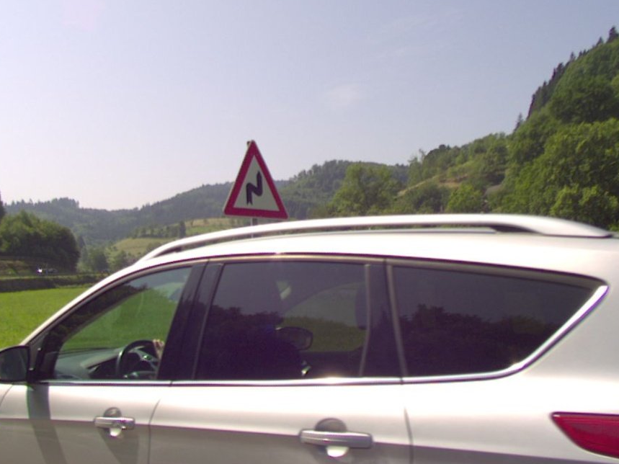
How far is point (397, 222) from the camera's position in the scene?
2.17 m

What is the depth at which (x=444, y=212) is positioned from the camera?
2098 mm

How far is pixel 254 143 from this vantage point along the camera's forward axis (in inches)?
273

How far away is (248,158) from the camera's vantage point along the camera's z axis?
6.83 m

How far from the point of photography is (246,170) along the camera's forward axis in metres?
6.77

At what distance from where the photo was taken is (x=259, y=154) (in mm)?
6957

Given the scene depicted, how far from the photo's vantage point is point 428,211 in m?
2.14

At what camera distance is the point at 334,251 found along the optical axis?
2.27 m
